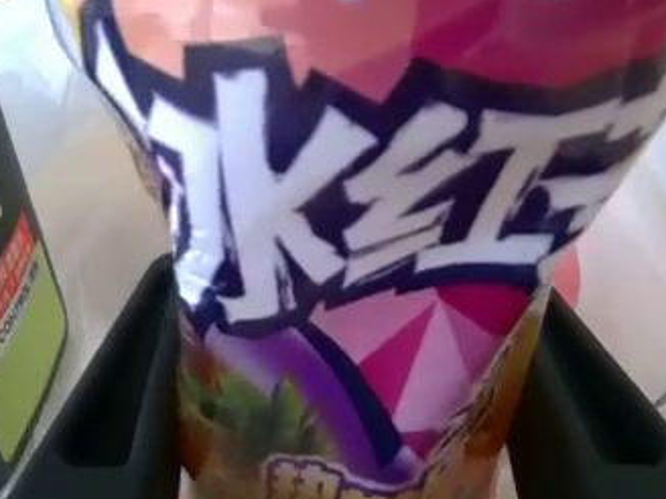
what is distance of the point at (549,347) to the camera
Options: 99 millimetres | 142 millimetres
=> 99 millimetres
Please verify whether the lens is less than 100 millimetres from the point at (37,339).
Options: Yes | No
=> No
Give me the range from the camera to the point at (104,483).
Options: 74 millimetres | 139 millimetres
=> 74 millimetres
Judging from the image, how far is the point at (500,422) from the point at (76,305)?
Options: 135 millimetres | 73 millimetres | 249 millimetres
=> 135 millimetres
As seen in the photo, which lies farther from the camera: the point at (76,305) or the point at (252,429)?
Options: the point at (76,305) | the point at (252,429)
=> the point at (76,305)
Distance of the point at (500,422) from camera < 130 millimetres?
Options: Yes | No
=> Yes
